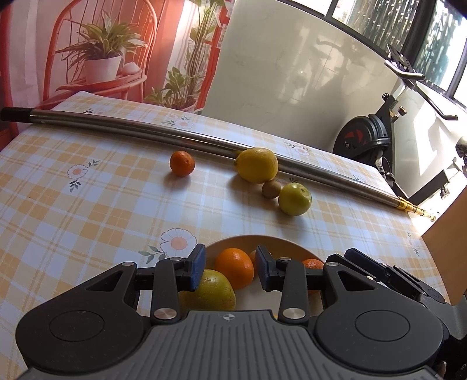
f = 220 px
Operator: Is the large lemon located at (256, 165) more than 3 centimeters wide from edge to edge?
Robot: yes
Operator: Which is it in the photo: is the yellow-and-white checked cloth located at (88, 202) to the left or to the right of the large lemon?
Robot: left
